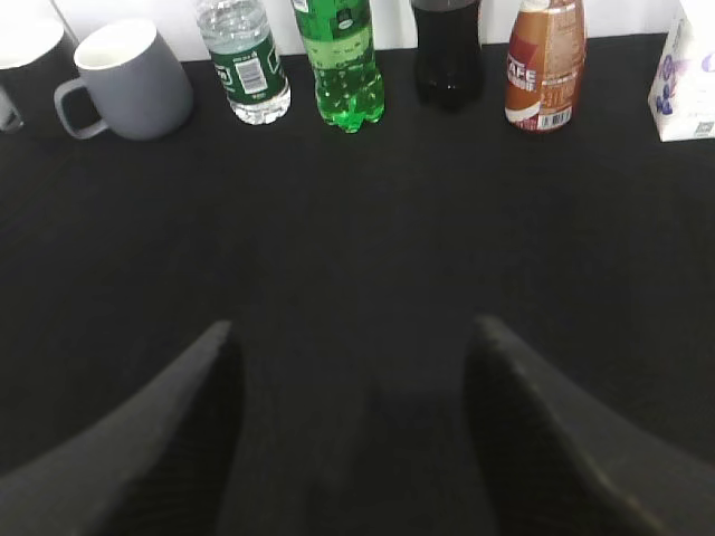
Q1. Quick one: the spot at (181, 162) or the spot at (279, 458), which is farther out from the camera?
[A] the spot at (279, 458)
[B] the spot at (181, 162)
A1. [B] the spot at (181, 162)

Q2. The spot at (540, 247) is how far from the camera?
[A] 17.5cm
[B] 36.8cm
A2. [B] 36.8cm

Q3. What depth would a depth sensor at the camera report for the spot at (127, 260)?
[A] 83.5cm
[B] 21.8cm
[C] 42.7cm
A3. [C] 42.7cm

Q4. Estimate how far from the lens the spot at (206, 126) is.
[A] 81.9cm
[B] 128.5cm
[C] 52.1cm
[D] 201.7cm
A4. [C] 52.1cm

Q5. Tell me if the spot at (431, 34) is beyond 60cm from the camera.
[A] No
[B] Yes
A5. [A] No

